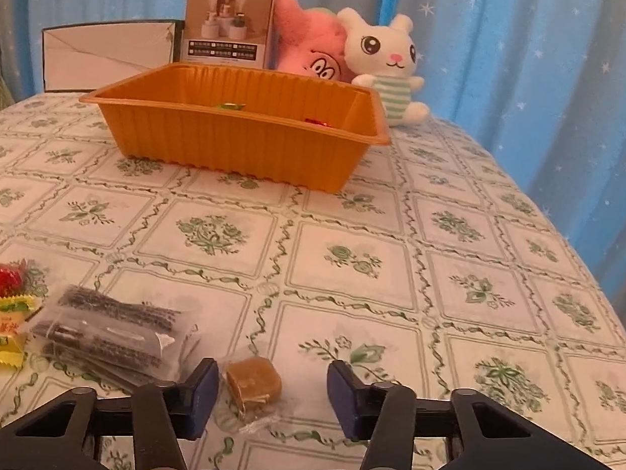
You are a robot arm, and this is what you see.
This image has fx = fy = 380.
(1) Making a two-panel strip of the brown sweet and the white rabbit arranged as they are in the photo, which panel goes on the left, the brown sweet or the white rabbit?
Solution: the brown sweet
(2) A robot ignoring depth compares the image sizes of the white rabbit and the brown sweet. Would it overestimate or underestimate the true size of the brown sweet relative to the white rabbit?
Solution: overestimate
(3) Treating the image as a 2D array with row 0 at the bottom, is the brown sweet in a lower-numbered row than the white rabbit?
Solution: yes
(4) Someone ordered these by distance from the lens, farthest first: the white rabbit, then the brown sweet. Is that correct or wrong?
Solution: correct
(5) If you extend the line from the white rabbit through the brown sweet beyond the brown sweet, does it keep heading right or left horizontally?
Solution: left
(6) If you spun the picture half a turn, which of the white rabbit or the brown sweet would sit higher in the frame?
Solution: the brown sweet
